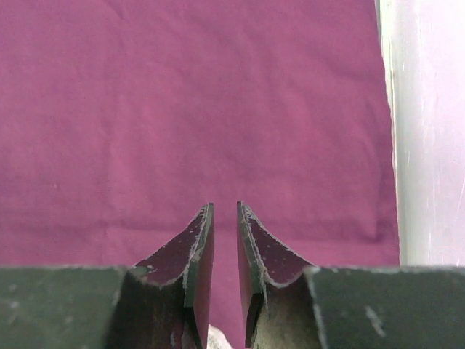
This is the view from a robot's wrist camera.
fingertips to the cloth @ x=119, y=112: 7.6 in
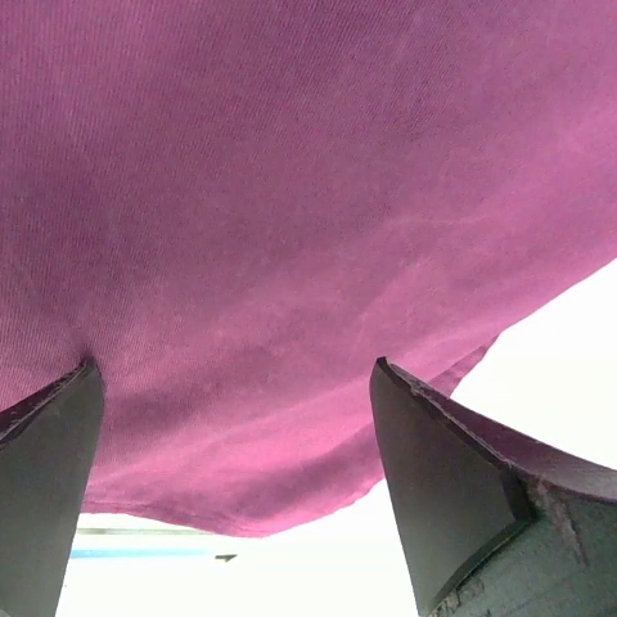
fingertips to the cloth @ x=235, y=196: 2.0 in
